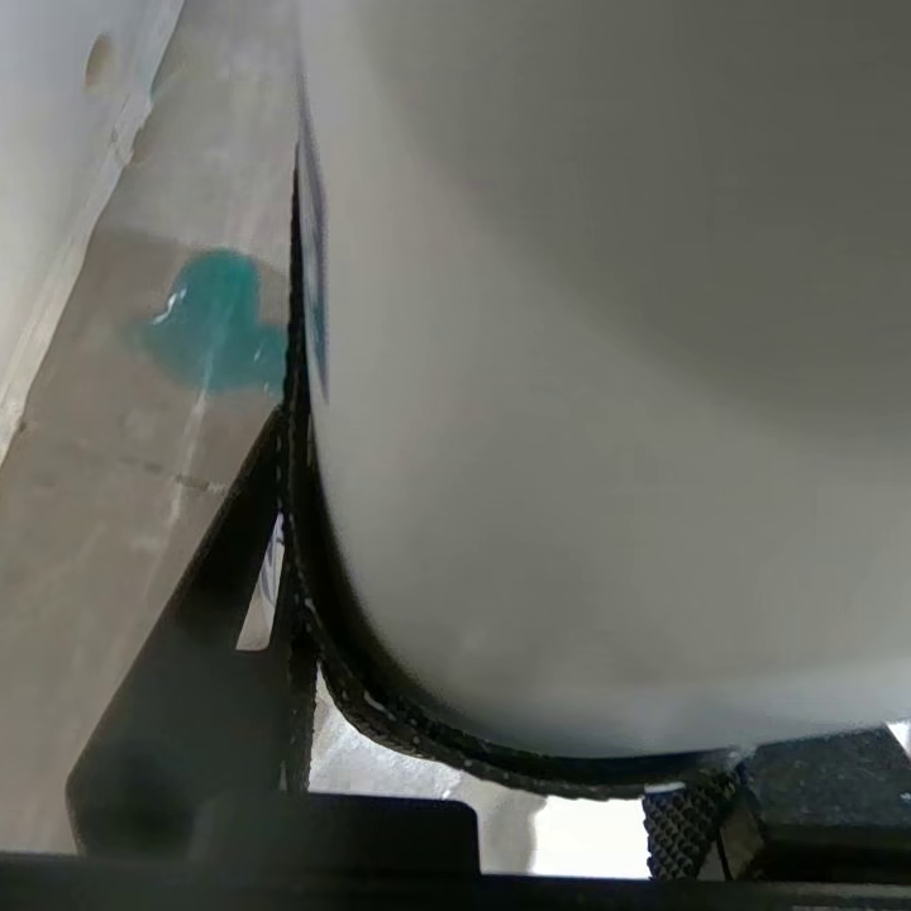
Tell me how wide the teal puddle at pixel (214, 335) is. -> 4 cm
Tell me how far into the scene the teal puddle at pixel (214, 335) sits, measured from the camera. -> 26 cm
